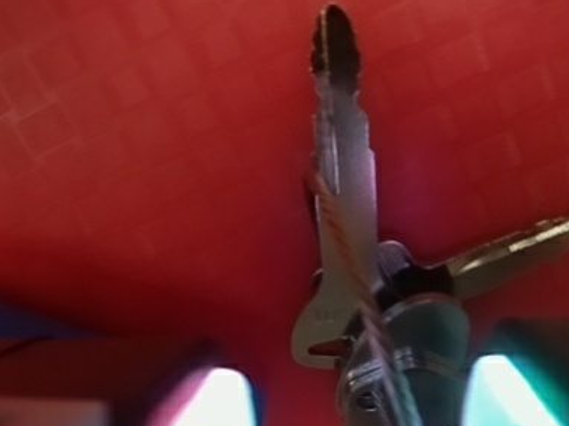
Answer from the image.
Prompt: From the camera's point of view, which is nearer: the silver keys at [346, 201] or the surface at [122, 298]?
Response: the silver keys at [346, 201]

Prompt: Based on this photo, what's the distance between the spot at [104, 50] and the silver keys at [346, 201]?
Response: approximately 4.4 centimeters

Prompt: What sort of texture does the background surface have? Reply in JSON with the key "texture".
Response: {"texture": "woven"}

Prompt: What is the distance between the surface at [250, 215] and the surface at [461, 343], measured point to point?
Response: approximately 4.1 centimeters

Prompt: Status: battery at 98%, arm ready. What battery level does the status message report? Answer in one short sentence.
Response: The battery level is 98%.

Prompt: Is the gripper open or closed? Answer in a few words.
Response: It looks open.

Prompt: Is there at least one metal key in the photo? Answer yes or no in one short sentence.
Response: Yes, there is at least one metal key in view.

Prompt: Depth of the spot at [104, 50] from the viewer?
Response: approximately 7.7 centimeters

